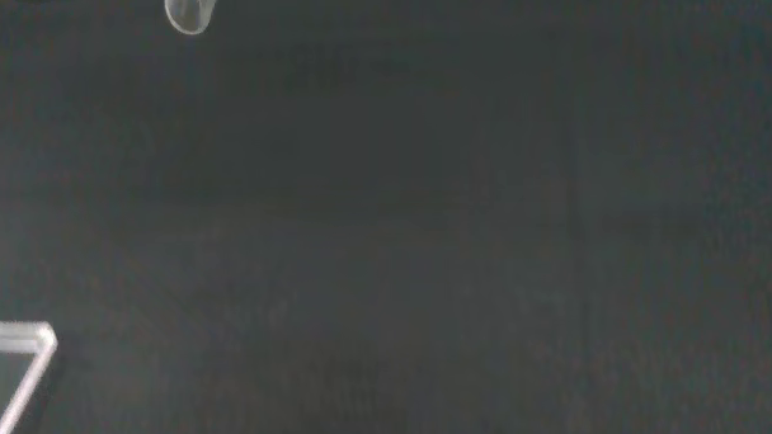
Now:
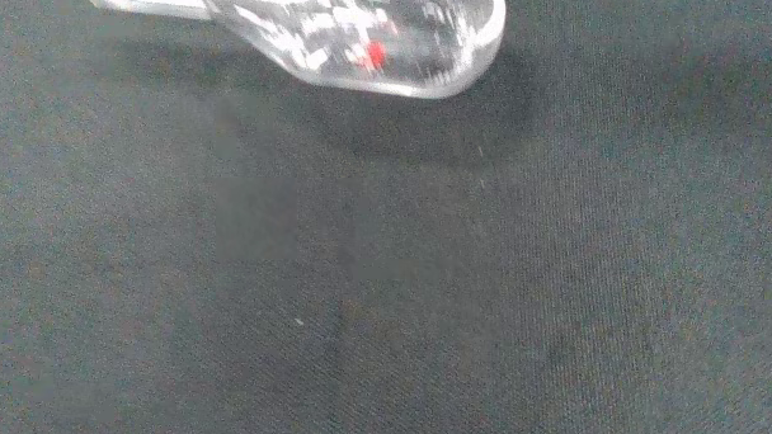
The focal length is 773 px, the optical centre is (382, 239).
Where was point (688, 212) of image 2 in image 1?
out of view
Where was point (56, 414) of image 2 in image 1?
out of view
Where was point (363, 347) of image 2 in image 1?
out of view
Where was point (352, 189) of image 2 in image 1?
out of view
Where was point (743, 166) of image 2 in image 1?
out of view
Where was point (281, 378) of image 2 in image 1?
out of view
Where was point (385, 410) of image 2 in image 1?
out of view
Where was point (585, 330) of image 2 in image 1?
out of view
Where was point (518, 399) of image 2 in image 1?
out of view
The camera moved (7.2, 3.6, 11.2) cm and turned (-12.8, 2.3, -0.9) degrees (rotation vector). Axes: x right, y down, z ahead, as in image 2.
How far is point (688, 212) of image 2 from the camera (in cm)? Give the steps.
Match in image 1: out of view, so can't triangulate
Estimated depth ~ 16.5 cm
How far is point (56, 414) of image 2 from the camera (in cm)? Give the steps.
Match in image 1: out of view, so can't triangulate
Estimated depth ~ 15.3 cm
